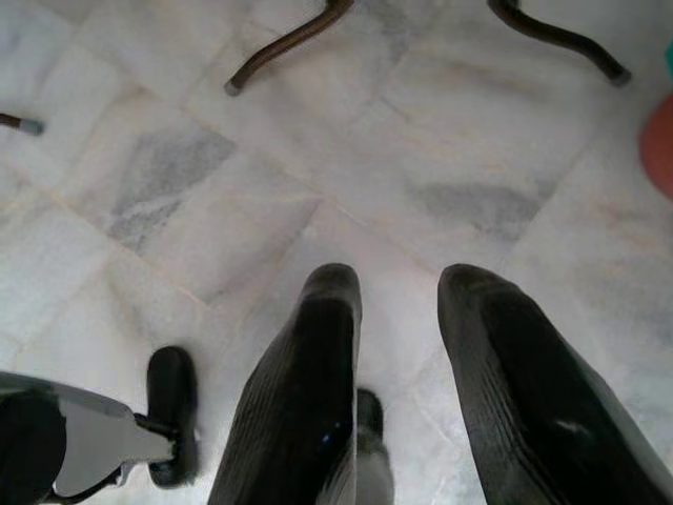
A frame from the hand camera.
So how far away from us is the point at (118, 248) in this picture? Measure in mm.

713 millimetres

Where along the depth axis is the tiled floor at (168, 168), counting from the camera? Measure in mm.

729 millimetres

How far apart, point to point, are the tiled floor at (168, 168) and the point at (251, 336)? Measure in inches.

12.8 inches

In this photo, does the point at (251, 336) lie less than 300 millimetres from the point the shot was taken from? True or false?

False

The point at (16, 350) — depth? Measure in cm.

70.2 centimetres

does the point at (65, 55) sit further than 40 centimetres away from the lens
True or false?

True

